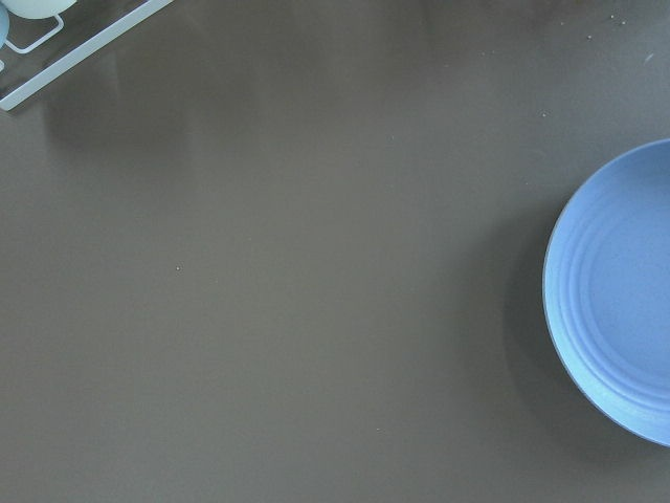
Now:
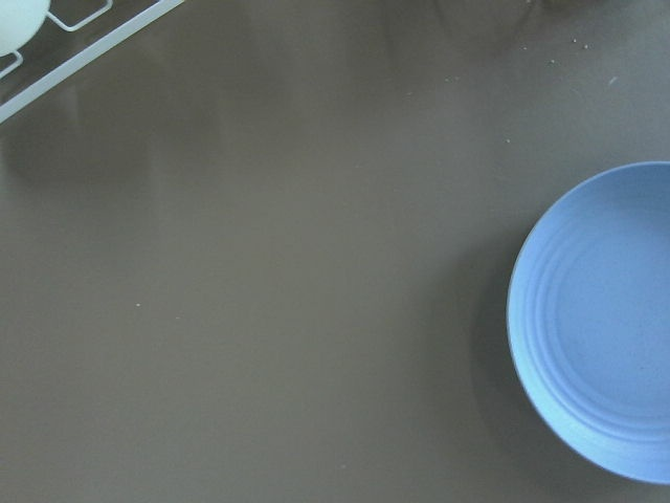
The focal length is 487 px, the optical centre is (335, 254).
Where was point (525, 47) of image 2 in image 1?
[562, 23]
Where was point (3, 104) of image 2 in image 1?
[44, 69]
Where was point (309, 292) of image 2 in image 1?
[344, 260]
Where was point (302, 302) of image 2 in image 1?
[336, 269]
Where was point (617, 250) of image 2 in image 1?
[650, 225]
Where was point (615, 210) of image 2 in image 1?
[649, 184]
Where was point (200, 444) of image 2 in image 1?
[234, 407]
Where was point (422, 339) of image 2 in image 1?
[455, 308]
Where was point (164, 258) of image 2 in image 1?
[202, 224]
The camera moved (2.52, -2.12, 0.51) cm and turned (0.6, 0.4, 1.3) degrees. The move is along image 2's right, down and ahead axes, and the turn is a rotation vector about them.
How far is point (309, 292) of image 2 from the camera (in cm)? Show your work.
Same point in image 1: (344, 260)
Lens distortion: small
Corrected for the turn = (344, 260) rotated by (-0.6, -0.4, -1.3) degrees = (341, 265)
Disparity in x = 341 - 309 = 32 px
Pixels from centre = 341 - 335 = 6 px
Depth = (focal length × move right - pixels from centre × move ahead) / disparity = (487 × 2.52 - 6 × 0.51) / 32 = (1227.24 - 3.06) / 32 = 1224.18 / 32 = 38.3 cm
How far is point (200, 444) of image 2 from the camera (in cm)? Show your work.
Same point in image 1: (234, 407)
Lens distortion: small
Corrected for the turn = (234, 407) rotated by (-0.6, -0.4, -1.3) degrees = (234, 415)
Disparity in x = 234 - 200 = 34 px
Pixels from centre = 234 - 335 = -101 px
Depth = (focal length × move right - pixels from centre × move ahead) / disparity = (487 × 2.52 - (-101) × 0.51) / 34 = (1227.24 - (-51.51)) / 34 = 1278.75 / 34 = 37.6 cm
